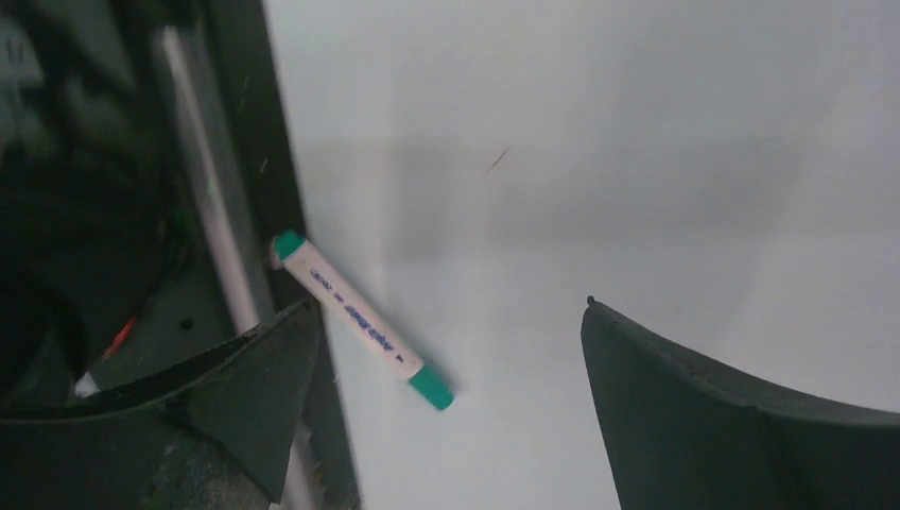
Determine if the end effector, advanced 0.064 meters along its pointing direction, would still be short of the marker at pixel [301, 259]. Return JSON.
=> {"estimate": false}
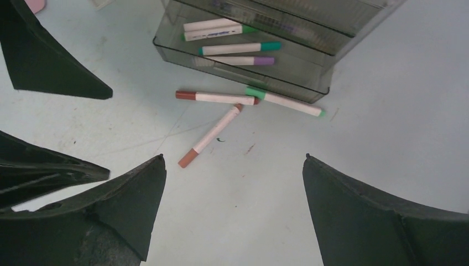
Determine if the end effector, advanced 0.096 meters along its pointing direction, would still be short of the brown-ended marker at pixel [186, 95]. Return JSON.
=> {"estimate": true}
